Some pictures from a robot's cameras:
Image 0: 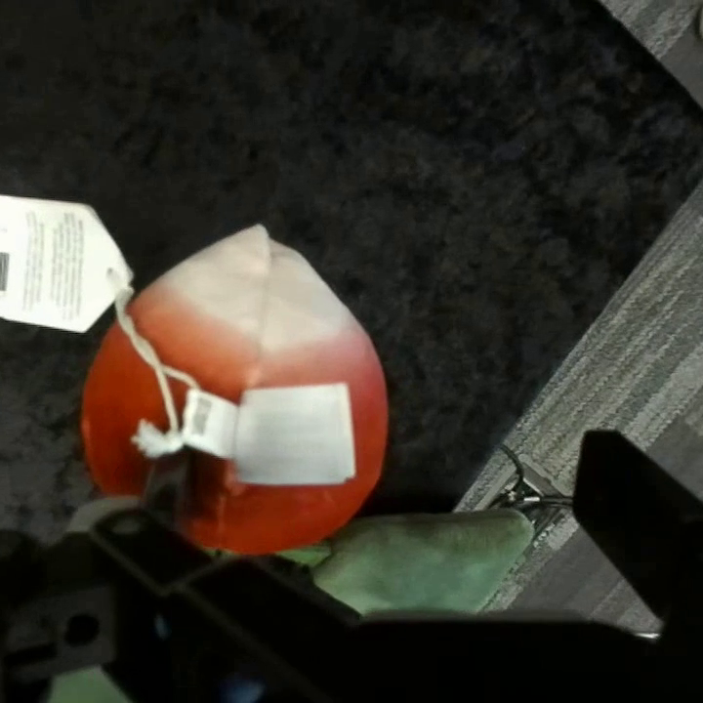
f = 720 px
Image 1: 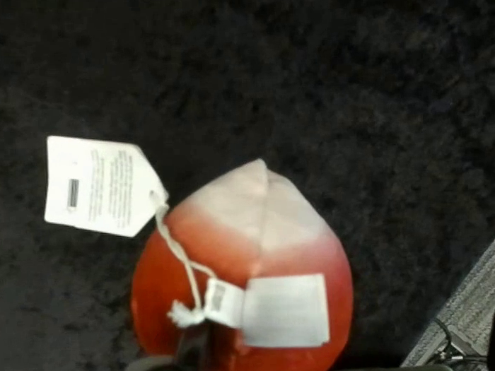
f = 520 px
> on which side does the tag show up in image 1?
Left.
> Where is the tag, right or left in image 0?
Left.
